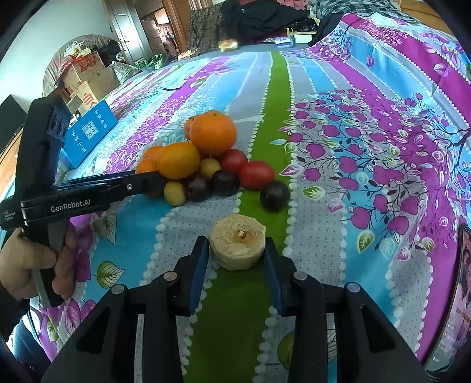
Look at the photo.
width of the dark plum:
2.7 centimeters
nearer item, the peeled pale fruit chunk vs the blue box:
the peeled pale fruit chunk
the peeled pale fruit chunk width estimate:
3.4 centimeters
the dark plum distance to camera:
13.9 centimeters
